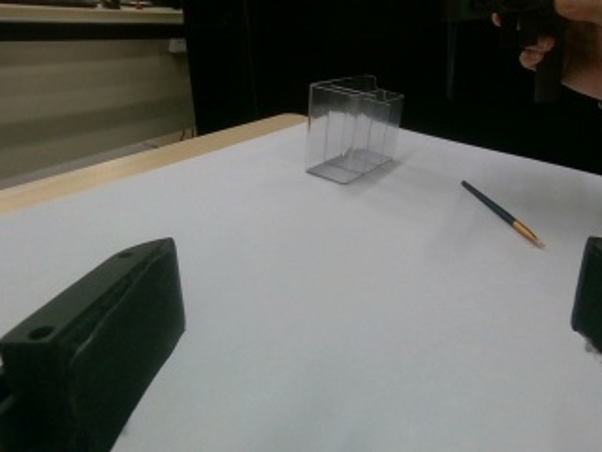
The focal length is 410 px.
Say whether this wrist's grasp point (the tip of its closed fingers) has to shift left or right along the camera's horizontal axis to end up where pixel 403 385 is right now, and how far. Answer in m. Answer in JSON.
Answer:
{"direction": "right", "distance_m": 0.038}

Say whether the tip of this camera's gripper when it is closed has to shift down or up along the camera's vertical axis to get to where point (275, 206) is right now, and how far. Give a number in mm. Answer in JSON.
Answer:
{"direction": "up", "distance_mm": 27}

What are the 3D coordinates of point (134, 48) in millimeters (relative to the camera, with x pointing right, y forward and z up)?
(-618, 1582, 666)

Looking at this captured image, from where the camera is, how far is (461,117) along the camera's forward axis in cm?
96.8

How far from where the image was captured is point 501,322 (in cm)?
27.0

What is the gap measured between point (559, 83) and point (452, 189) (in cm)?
15.3

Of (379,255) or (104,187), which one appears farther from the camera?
(104,187)

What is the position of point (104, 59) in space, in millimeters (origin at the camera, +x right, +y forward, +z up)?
(-693, 1509, 591)

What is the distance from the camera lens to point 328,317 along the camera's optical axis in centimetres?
26.9

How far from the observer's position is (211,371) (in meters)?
0.228

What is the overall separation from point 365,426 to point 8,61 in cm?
153.7

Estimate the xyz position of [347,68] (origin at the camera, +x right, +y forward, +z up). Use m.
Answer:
(0.136, 1.176, 0.456)

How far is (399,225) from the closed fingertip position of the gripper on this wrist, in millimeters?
285

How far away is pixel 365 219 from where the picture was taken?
393 mm

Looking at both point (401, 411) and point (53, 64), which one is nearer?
point (401, 411)

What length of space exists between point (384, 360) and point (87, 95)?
1.598m

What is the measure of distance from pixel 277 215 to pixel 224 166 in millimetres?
132

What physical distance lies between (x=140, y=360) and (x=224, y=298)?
20.8cm

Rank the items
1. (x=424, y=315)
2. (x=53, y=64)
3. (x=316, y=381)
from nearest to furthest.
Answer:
(x=316, y=381) → (x=424, y=315) → (x=53, y=64)

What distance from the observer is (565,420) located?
0.673 ft

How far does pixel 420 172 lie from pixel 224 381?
1.227 feet

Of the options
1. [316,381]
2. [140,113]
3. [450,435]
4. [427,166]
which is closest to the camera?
[450,435]

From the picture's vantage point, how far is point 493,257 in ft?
1.126

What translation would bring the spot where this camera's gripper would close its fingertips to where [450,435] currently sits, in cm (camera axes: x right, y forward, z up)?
(5.5, 8.5, -9.7)

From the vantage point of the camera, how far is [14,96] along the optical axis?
1.339 meters

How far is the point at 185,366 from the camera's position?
23.1cm

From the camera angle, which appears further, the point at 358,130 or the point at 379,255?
the point at 358,130
